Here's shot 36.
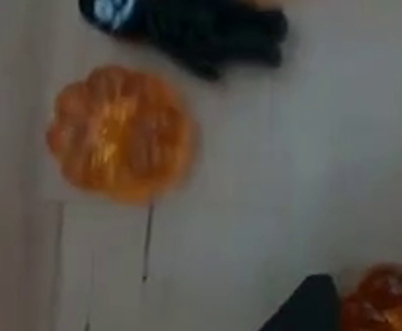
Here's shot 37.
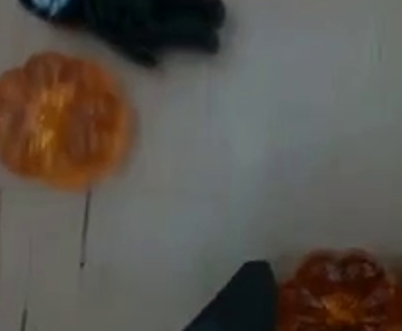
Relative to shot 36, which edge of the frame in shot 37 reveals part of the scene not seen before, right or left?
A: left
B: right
B

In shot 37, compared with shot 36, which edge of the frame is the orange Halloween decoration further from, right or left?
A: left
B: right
B

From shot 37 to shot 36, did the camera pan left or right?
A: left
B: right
A

